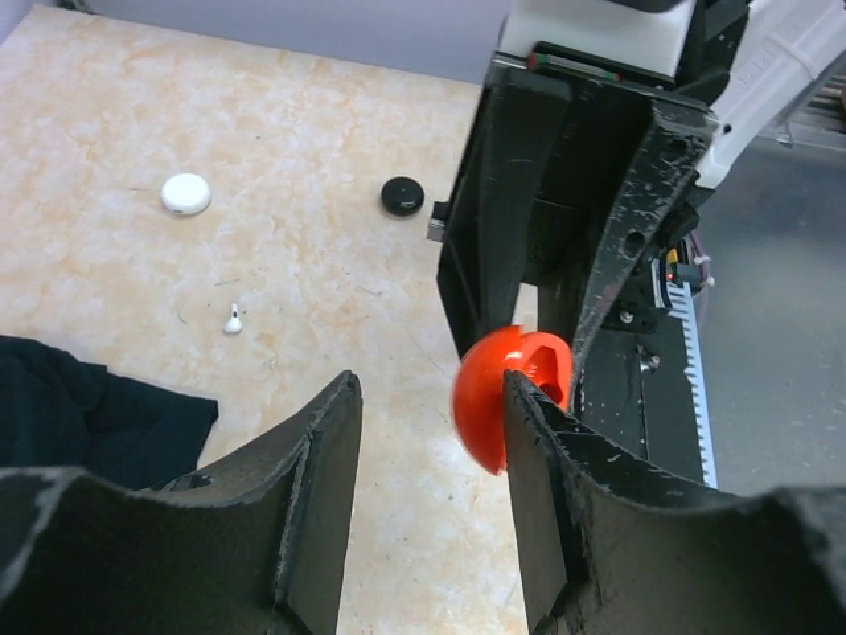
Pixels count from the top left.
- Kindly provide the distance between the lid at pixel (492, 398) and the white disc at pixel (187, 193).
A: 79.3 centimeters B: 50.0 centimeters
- B: 50.0 centimeters
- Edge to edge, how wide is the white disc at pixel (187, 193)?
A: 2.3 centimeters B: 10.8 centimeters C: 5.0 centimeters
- C: 5.0 centimeters
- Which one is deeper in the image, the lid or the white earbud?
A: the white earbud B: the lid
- A: the white earbud
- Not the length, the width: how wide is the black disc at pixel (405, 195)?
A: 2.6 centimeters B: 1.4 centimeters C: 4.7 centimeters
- C: 4.7 centimeters
